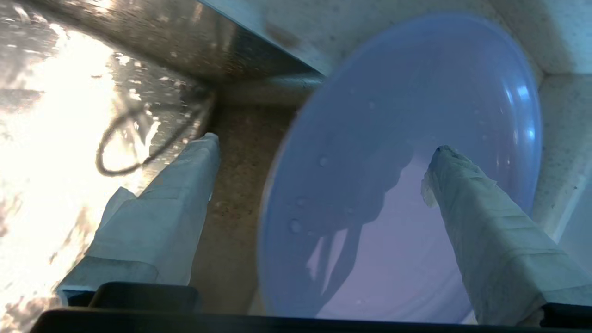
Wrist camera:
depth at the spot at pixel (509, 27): 0.188 m
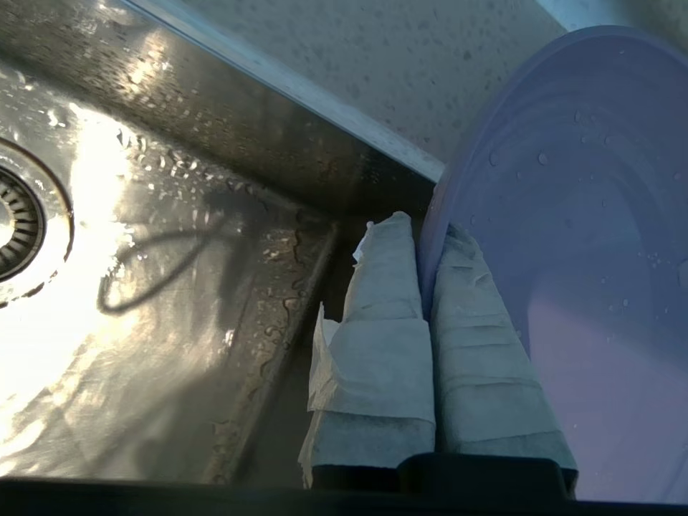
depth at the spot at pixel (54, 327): 0.356 m
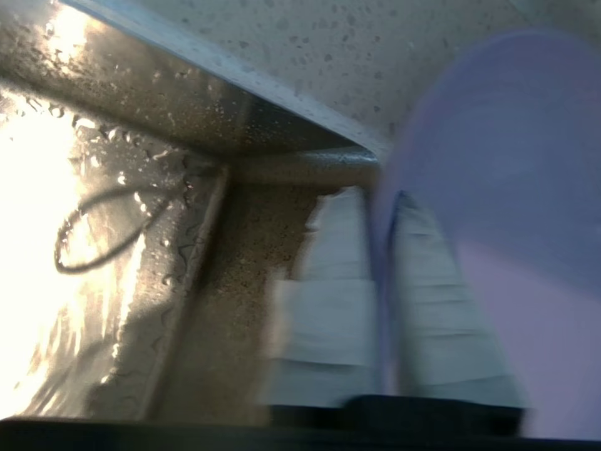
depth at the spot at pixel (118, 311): 0.349 m
